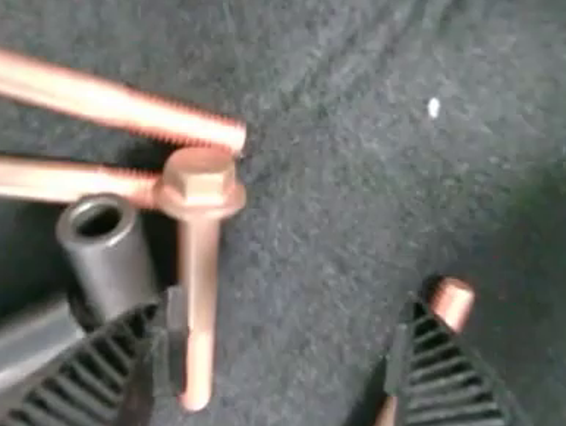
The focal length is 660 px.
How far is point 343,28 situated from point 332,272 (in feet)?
0.197

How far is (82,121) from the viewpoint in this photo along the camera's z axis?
15.5cm

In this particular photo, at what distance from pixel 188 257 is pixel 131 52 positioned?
49 mm

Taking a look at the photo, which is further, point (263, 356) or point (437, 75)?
point (263, 356)

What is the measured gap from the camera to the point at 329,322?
17.6cm

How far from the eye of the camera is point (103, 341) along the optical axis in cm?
11.0

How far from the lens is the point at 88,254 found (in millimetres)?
145

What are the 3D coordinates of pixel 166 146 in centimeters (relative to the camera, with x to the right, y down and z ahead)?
(-2.8, -1.6, 15.8)

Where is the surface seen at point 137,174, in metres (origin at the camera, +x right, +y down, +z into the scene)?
(-0.034, -0.009, 0.154)

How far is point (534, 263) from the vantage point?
0.171 metres

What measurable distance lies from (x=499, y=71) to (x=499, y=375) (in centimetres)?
8.1

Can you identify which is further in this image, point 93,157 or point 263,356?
point 263,356

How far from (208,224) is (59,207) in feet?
0.138

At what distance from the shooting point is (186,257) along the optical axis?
153mm

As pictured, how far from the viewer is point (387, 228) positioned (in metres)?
0.167

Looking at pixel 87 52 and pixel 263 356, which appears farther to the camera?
pixel 263 356

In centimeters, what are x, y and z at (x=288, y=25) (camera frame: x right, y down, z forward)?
(0.1, -4.1, 14.9)

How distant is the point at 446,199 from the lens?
0.538 feet

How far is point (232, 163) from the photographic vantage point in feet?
0.486
